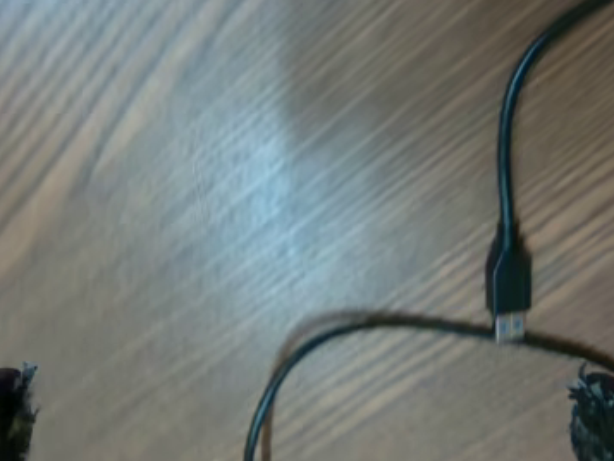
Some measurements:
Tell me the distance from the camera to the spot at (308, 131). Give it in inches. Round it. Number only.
8
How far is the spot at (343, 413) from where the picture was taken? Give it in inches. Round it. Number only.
10
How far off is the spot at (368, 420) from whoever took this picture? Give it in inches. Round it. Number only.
10
